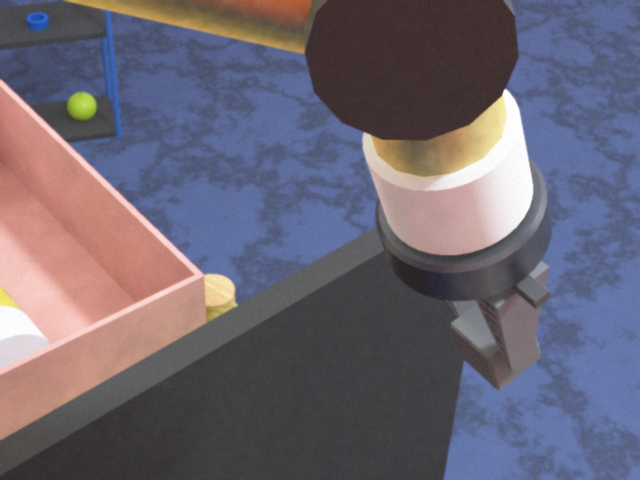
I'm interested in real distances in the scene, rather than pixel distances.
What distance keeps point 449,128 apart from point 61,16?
8.069ft

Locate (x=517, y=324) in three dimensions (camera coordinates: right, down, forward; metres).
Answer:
(0.094, 0.040, 0.559)

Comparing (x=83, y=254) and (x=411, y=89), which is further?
(x=83, y=254)

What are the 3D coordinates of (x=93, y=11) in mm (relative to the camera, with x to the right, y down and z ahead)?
(-535, -540, 2773)

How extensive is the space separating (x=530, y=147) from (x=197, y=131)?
83.2cm

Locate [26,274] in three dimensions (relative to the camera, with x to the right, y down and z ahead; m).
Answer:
(-0.286, 0.034, 1.145)

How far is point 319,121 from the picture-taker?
9.774 feet

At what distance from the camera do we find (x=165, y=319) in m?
0.980

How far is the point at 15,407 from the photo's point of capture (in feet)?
3.020

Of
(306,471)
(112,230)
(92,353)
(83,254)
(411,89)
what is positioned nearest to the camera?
(411,89)

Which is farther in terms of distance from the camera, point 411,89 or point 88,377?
point 88,377

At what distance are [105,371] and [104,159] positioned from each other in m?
1.915

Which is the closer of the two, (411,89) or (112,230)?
(411,89)

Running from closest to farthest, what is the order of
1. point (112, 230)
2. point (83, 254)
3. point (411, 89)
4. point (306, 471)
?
point (411, 89) < point (306, 471) < point (112, 230) < point (83, 254)

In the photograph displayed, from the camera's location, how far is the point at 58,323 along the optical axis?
109.6cm

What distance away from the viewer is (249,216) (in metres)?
2.685

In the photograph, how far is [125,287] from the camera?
1.126m

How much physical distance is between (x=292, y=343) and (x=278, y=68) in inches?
98.28

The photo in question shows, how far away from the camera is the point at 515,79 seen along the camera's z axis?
316.1 cm

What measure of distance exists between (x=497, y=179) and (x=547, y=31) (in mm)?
2991

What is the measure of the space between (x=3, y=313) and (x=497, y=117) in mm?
627

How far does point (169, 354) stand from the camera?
66.3cm

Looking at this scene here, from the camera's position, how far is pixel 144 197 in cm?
272.3
